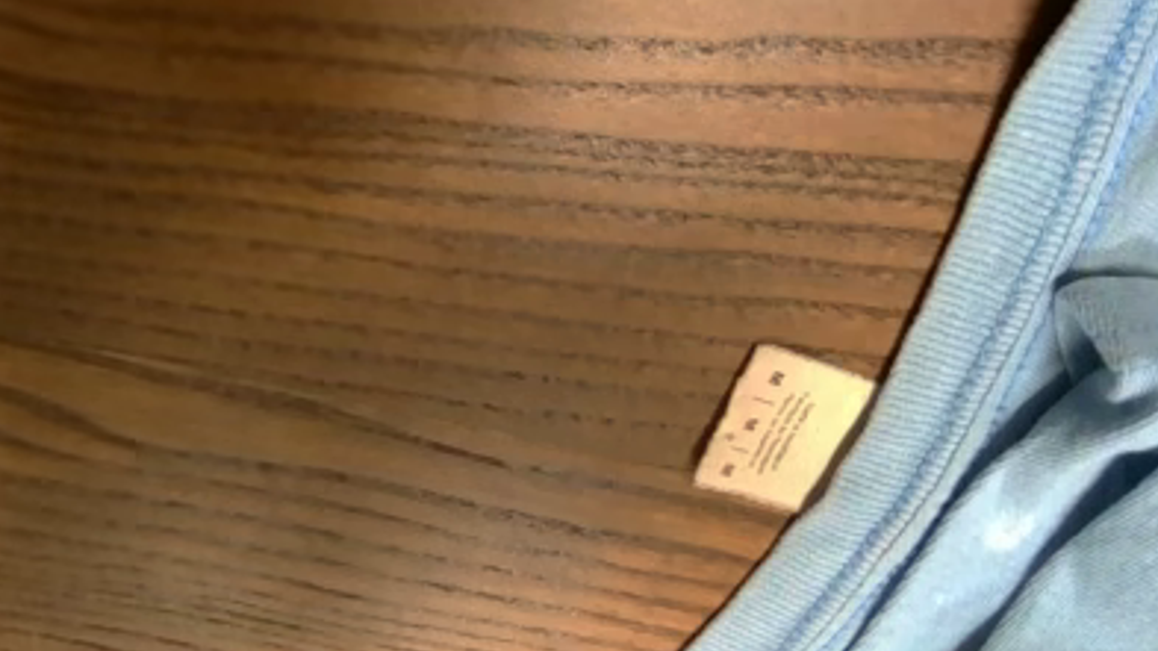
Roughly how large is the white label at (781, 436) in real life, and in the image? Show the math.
Actual size ≈ 2.6 cm
Opposite edges: (753, 500), (815, 360)
Size in the image = sqrt((815 - 753)^2 + (500 - 360)^2) = 153 px
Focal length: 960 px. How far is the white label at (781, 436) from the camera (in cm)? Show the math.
Depth = focal length * actual size / size in the image = 960 * 2.6 / 153 = 16.3 cm
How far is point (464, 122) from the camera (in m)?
0.137
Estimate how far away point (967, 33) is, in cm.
13.5
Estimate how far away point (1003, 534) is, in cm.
16.8
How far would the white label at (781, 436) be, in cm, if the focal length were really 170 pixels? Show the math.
Depth = focal length * actual size / size in the image = 170 * 2.6 / 153 = 2.9 cm
